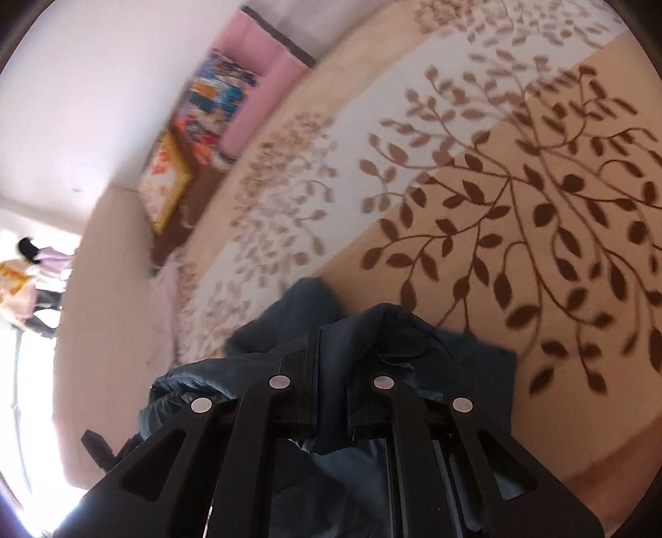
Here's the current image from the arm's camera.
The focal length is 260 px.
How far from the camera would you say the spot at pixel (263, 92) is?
About 59.8 cm.
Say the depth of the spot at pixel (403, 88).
About 29.2 cm.
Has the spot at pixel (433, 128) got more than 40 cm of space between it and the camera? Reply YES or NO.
NO.
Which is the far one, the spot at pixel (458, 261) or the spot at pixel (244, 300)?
The spot at pixel (244, 300).
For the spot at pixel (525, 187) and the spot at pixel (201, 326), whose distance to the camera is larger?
The spot at pixel (201, 326).
